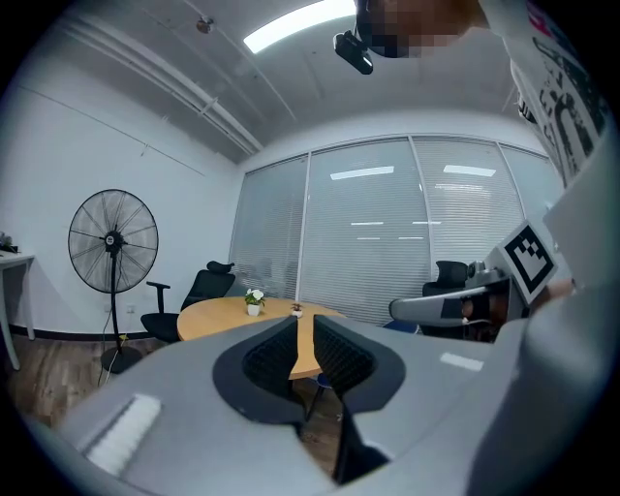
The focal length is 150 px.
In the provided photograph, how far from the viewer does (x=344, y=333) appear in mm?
71

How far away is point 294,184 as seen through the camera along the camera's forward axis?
1597 millimetres

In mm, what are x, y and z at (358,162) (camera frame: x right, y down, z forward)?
(540, -845, 1314)

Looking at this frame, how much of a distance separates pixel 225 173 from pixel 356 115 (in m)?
2.031

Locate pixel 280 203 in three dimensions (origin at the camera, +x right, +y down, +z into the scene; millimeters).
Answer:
(-291, -478, 1630)

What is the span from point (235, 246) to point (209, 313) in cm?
126.6

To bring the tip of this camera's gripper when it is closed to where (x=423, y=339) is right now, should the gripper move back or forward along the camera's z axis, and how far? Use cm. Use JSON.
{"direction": "back", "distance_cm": 5.8}

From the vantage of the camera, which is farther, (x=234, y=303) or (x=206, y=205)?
(x=206, y=205)

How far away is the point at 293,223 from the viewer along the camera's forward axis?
1513 mm

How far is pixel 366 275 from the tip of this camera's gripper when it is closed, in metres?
1.142

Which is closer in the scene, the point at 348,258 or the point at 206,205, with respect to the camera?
the point at 348,258

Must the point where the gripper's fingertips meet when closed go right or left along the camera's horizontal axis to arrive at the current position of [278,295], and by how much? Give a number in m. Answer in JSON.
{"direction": "left", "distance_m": 0.287}

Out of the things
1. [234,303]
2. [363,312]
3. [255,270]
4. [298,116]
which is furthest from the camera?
[298,116]

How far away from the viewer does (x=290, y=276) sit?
1.419 m

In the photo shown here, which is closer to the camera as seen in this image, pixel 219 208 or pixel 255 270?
pixel 255 270

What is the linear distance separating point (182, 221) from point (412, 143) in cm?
266.1

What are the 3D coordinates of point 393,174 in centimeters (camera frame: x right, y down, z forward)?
(81.2, -65.2, 114.8)

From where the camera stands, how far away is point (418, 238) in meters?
0.995

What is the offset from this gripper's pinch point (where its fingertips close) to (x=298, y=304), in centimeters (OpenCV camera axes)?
(-5.0, 31.3, 74.9)

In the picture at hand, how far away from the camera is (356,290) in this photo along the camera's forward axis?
3.717 ft

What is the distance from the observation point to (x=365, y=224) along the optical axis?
47.11 inches

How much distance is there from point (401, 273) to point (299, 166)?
1.557m

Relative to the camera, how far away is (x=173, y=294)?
1.307 meters

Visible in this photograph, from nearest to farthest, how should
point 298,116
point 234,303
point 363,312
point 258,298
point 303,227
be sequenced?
point 258,298, point 234,303, point 363,312, point 303,227, point 298,116

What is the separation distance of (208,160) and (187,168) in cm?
37.0

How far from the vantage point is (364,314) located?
1.067m

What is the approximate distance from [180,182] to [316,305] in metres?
2.085
